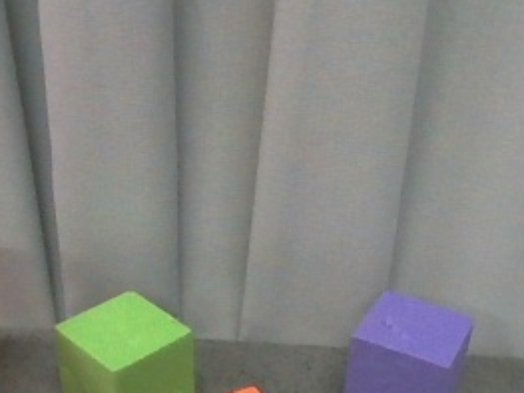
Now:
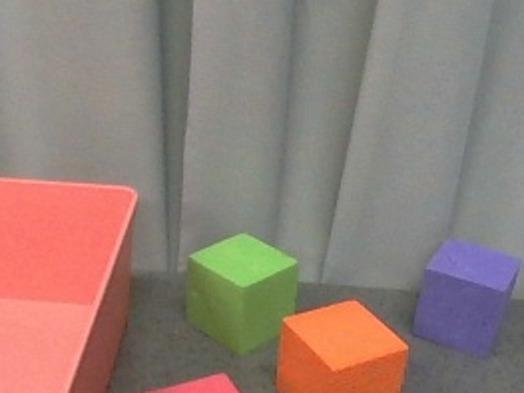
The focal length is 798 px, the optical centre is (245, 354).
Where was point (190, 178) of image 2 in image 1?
[65, 224]
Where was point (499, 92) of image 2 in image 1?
[442, 111]
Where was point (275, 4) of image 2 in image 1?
[146, 9]
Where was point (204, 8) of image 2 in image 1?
[52, 17]
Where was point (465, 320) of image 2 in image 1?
out of view
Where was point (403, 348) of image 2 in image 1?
out of view
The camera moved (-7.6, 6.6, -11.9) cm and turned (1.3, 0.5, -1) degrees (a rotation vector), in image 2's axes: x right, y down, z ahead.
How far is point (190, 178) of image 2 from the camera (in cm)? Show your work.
In image 1: (65, 224)
Lens distortion: small
With the camera's turn undone = (65, 224) rotated by (-1.3, -0.5, 1) degrees = (60, 239)
Parallax in x = 60 - 190 = -130 px
Pixels from centre = 60 - 245 = -185 px
Depth = (focal length * move right - pixels from centre * move ahead) / parallax = (798 * (-7.6) - (-185) * (-11.9)) / (-130) = (-6064.8 - 2201.5) / (-130) = -8266.3 / (-130) = 63.6 cm
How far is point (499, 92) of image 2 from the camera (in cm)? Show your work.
In image 1: (442, 111)
Lens distortion: small
With the camera's turn undone = (442, 111) rotated by (-1.3, -0.5, 1) degrees = (437, 135)
Parallax in x = 437 - 499 = -62 px
Pixels from centre = 437 - 245 = 192 px
Depth = (focal length * move right - pixels from centre * move ahead) / parallax = (798 * (-7.6) - 192 * (-11.9)) / (-62) = (-6064.8 - (-2284.8)) / (-62) = -3780 / (-62) = 61.0 cm
